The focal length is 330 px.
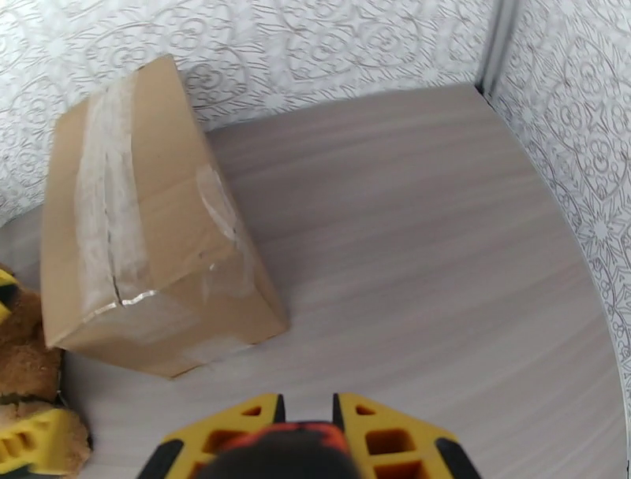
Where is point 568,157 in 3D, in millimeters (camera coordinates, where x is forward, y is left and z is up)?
(335, -358, 116)

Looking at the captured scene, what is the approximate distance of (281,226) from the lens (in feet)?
1.11

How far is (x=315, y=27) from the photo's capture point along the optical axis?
0.34 metres

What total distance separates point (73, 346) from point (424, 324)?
0.28 m

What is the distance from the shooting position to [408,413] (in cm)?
24.5

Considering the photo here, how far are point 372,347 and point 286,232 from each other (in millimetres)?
143

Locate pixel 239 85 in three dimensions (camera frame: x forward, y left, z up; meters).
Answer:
(0.395, 0.095, 0.206)

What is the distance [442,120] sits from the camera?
39.3cm

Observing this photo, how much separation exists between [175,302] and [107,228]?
6.0 cm

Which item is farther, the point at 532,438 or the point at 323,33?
the point at 323,33

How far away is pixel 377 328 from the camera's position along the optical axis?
283 millimetres

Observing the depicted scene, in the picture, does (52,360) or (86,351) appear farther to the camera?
(52,360)

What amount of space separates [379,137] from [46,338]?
39.1 cm

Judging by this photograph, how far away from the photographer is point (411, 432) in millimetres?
63

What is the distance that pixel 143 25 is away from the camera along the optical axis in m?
0.28

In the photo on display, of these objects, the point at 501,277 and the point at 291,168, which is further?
the point at 291,168

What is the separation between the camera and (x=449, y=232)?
1.045 ft
